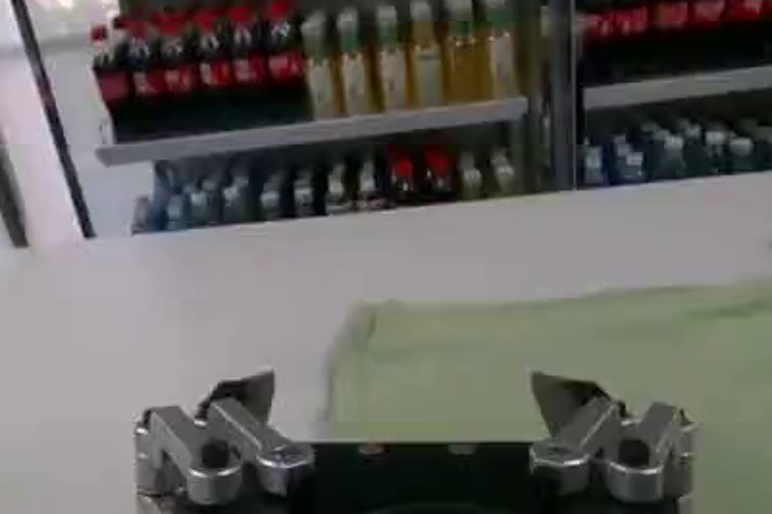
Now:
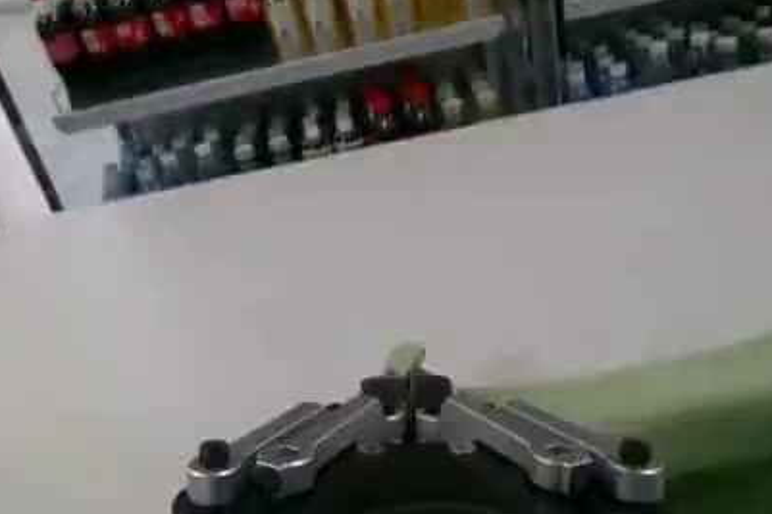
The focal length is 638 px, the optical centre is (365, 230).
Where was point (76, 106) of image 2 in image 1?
[119, 141]
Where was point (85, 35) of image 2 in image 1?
[136, 77]
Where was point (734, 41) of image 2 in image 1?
[749, 143]
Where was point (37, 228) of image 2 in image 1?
[71, 250]
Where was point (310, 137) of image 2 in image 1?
[334, 193]
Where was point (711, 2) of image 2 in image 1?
[730, 105]
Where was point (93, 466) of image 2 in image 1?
[95, 462]
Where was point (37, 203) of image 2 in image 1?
[71, 227]
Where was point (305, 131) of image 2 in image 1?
[329, 187]
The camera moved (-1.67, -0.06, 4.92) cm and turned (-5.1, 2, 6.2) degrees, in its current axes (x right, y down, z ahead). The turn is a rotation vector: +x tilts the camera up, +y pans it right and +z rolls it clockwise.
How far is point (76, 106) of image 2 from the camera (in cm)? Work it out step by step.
Same point in image 1: (119, 141)
Lens distortion: small
Corrected for the turn = (119, 141) rotated by (5.1, -2, -6.2) degrees = (78, 110)
Shift in y = 110 - 106 = 4 px, too small to triangulate
Estimated depth ≈ 124.6 cm
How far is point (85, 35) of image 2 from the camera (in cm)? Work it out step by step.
Same point in image 1: (136, 77)
Lens distortion: small
Corrected for the turn = (136, 77) rotated by (5.1, -2, -6.2) degrees = (86, 41)
Shift in y = 41 - 35 = 6 px, too small to triangulate
Estimated depth ≈ 119.0 cm
